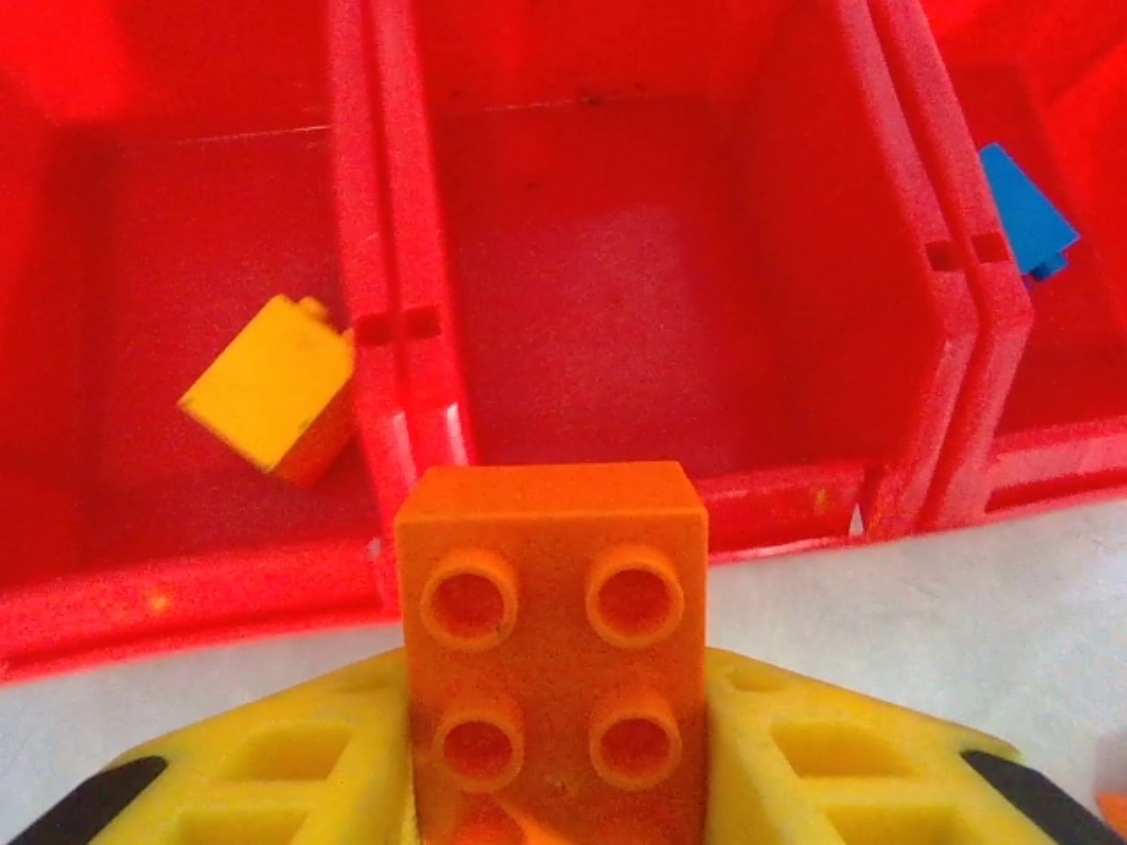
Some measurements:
Question: With a horizontal ruler's zero at the left edge of the photo, which has the smaller reading, the square four-stud orange brick located at (x=550, y=599) or the yellow brick located at (x=265, y=384)?
Answer: The yellow brick.

Question: If the yellow brick located at (x=265, y=384) were pushed sideways until it fit snugly against the blue brick located at (x=1025, y=212), which way would it travel in the photo, left or right?
Answer: Right.

Question: With focus locked on the square four-stud orange brick located at (x=550, y=599), does the blue brick located at (x=1025, y=212) sit behind the focus or in front of the focus?
Answer: Behind the focus.

Question: If you tore the picture into two strips with a vertical tear separating the blue brick located at (x=1025, y=212) from the square four-stud orange brick located at (x=550, y=599), which strip would the blue brick located at (x=1025, y=212) be on, the left or right strip?
Answer: Right.

Question: Which is nearer to bumping into the bottom border of the picture: the square four-stud orange brick located at (x=550, y=599) or the blue brick located at (x=1025, y=212)?
Answer: The square four-stud orange brick.

Question: If a depth image from this camera shows near things brighter, would the square four-stud orange brick located at (x=550, y=599) appear darker than the yellow brick located at (x=265, y=384)?
Answer: No.

